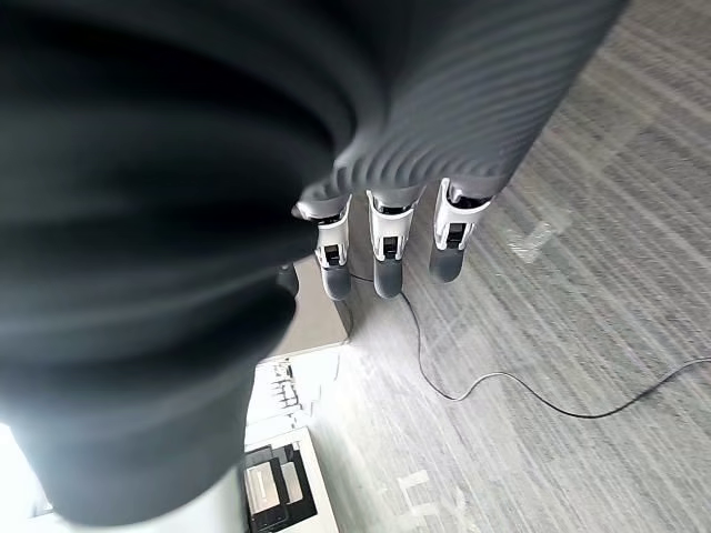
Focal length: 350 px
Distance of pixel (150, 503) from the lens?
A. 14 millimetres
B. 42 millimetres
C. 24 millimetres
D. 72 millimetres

D

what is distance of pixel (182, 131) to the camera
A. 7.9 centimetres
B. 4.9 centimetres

B

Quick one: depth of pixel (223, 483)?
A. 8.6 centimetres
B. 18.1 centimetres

A

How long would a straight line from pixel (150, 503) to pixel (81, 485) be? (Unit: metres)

0.014 metres

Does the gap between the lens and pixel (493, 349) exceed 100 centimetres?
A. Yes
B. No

B

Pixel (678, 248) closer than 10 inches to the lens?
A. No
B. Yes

A

